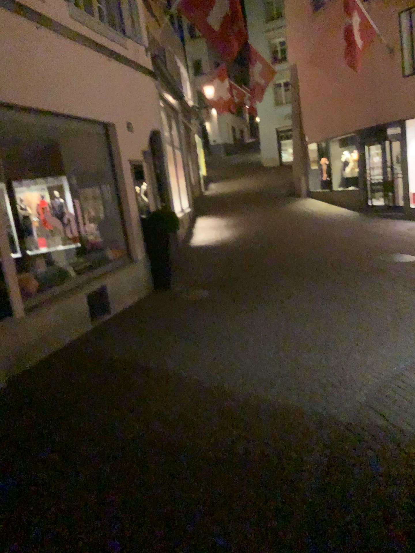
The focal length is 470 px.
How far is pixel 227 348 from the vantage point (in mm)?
4930

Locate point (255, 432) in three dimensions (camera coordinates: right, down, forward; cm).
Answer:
(34, 112, 322)

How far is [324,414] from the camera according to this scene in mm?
3439

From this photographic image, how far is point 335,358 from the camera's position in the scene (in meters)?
4.62

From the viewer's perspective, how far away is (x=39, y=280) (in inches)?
195

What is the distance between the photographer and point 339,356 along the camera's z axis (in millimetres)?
4672

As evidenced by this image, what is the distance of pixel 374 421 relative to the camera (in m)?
3.30

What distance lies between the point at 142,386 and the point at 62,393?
2.26 ft

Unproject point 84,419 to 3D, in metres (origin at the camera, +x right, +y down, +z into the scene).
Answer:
(-0.93, 1.13, 3.54)

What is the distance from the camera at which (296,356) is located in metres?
4.68

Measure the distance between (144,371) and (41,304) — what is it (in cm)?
139

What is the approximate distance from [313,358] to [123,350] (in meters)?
1.97

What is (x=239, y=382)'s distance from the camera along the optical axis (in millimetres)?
4113

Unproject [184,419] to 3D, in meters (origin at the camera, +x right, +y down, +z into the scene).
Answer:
(-0.17, 1.11, 3.47)

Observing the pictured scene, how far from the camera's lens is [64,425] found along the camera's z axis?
11.3ft
